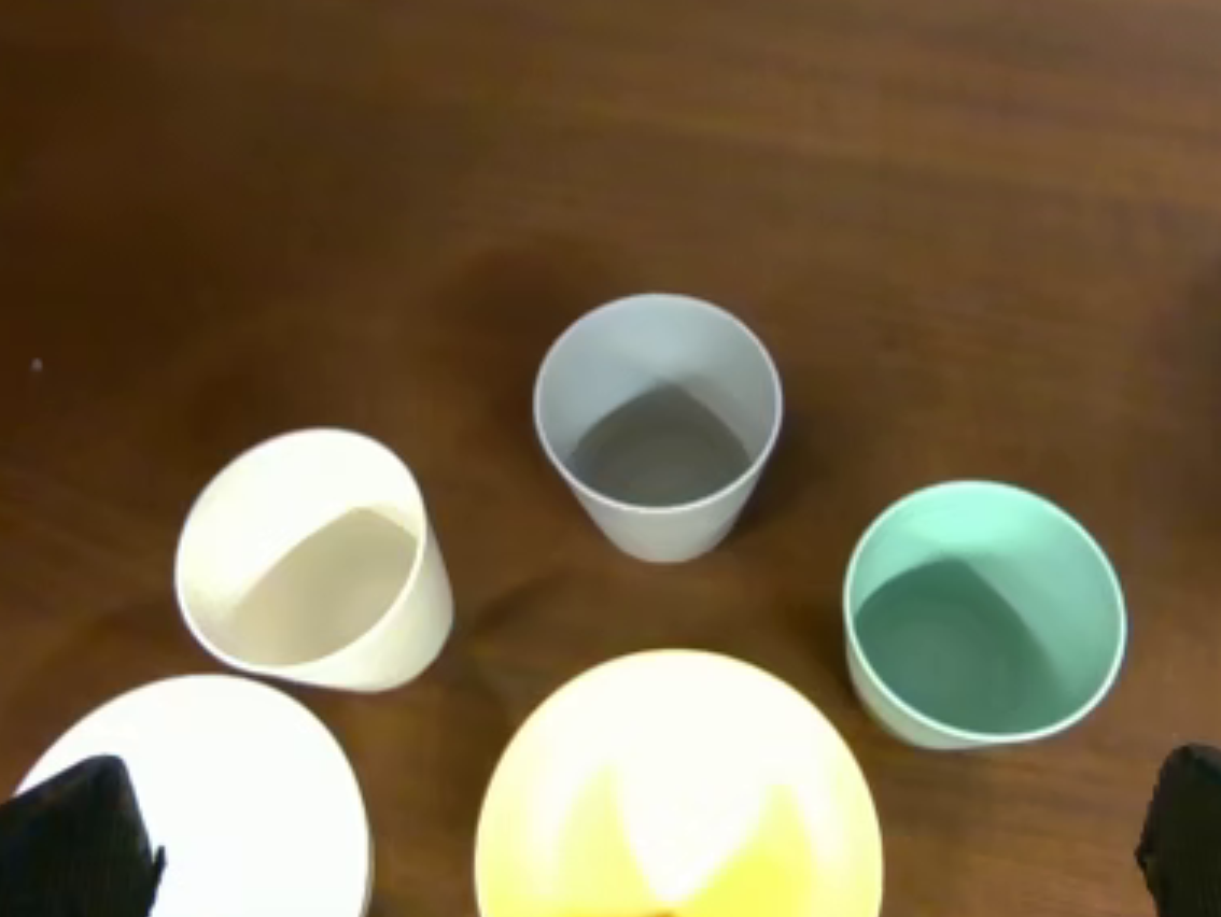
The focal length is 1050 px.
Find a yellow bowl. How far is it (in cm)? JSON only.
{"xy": [679, 866], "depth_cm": 35.0}
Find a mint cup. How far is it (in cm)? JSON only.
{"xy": [983, 595], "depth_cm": 36.9}
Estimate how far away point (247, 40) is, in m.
0.53
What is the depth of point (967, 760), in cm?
36.2
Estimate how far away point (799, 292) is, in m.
0.45
